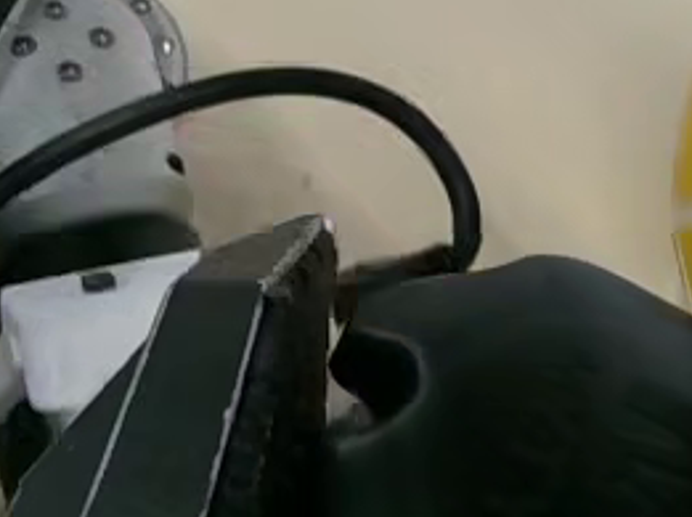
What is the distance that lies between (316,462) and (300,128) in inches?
11.31

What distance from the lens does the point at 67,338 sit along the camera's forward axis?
179 millimetres

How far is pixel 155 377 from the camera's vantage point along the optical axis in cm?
7.2

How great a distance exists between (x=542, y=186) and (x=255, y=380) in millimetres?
298

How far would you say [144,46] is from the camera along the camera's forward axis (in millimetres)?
253

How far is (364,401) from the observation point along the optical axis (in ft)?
0.274

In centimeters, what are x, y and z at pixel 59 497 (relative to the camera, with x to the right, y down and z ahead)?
(-1.7, 1.4, 6.5)

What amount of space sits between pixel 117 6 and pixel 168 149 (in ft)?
0.132

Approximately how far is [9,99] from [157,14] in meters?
0.046

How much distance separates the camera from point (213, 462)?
6.5 cm

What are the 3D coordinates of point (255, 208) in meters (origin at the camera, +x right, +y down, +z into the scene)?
(-0.028, -0.017, 0.335)

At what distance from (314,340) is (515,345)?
0.020 metres

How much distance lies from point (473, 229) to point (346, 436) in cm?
12.7

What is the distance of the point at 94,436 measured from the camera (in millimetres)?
68

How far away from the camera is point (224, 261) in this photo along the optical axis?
85mm

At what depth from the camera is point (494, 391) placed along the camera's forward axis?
0.248 ft

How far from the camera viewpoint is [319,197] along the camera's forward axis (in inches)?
13.48

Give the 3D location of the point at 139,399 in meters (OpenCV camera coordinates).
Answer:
(-0.013, 0.009, 0.070)
